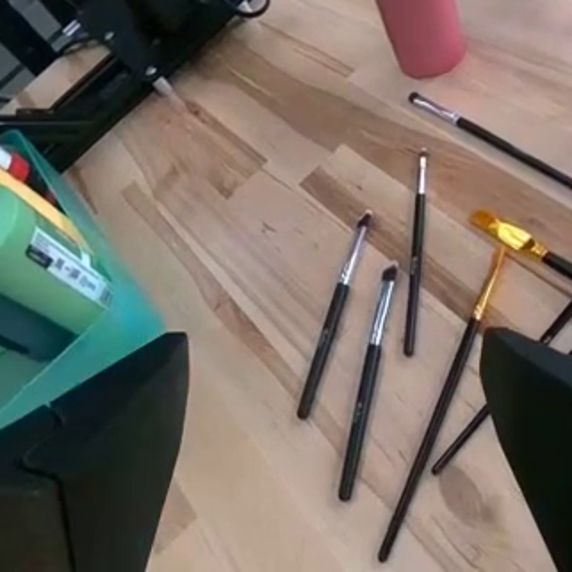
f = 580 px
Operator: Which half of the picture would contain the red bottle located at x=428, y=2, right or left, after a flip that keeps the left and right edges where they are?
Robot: Right
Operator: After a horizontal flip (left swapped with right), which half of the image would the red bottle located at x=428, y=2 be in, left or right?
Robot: Left
